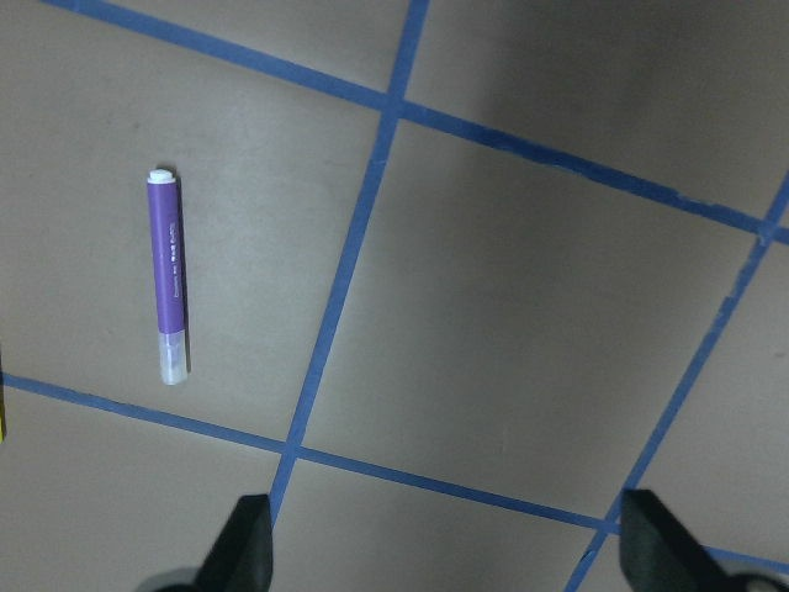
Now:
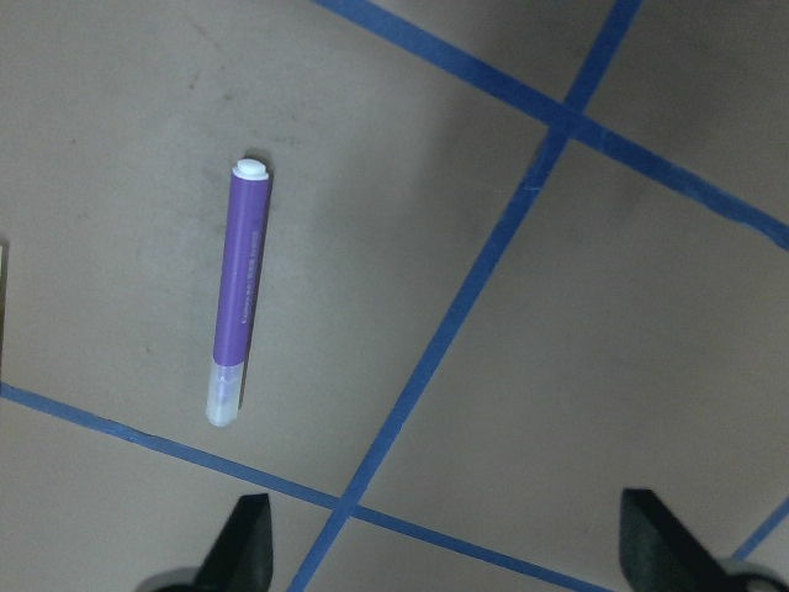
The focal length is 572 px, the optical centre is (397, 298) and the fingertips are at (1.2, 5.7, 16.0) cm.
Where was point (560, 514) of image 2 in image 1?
[473, 438]
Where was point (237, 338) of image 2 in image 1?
[173, 311]
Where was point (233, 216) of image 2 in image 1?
[153, 214]
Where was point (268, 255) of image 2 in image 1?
[188, 243]
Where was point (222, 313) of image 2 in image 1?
[158, 293]
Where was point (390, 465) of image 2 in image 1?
[320, 407]
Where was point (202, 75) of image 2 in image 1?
[115, 113]
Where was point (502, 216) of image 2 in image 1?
[362, 186]
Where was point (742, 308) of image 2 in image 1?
[577, 236]
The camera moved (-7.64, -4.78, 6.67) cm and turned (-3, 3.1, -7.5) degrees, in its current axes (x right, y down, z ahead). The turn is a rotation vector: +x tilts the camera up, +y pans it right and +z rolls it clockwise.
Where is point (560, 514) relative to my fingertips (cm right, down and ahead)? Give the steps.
Match in image 1: (473, 438)
Lens distortion: small
With the camera's turn undone = (473, 438) rotated by (3, -3.1, 7.5) degrees = (424, 413)
Disparity in x = 424 − 560 = -136 px
Pixels from centre = 424 − 397 = 27 px
Depth = (focal length × move right − pixels from centre × move ahead) / disparity = (572 × (-7.64) − 27 × 6.67) / (-136) = (-4370.08 − 180.09) / (-136) = -4550.17 / (-136) = 33.5 cm
Right of the camera = (x − centre x) × depth / focal length = (560 − 397) × 33.5 / 572 = 9.5 cm
Down from the camera = (y − centre y) × depth / focal length = (514 − 298) × 33.5 / 572 = 12.7 cm
Offset = (right, down, depth) − fingertips = (9.5, 12.7, 33.5) − (1.2, 5.7, 16.0) = (8.3, 7.0, 17.5) cm
If I closed now, would that point be between the fingertips? no
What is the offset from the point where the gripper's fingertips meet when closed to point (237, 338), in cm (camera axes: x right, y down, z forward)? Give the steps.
Match in image 1: (173, 311)
Lens distortion: small
With the camera's turn undone = (173, 311) rotated by (3, -3.1, 7.5) degrees = (138, 249)
Disparity in x = 138 − 237 = -99 px
Pixels from centre = 138 − 397 = -259 px
Depth = (focal length × move right − pixels from centre × move ahead) / disparity = (572 × (-7.64) − (-259) × 6.67) / (-99) = (-4370.08 − (-1727.53)) / (-99) = -2642.55 / (-99) = 26.7 cm
Right of the camera = (x − centre x) × depth / focal length = (237 − 397) × 26.7 / 572 = -7.5 cm
Down from the camera = (y − centre y) × depth / focal length = (338 − 298) × 26.7 / 572 = 1.9 cm
Offset = (right, down, depth) − fingertips = (-7.5, 1.9, 26.7) − (1.2, 5.7, 16.0) = (-8.7, -3.8, 10.7) cm
If I closed now, would that point be between the fingertips? no
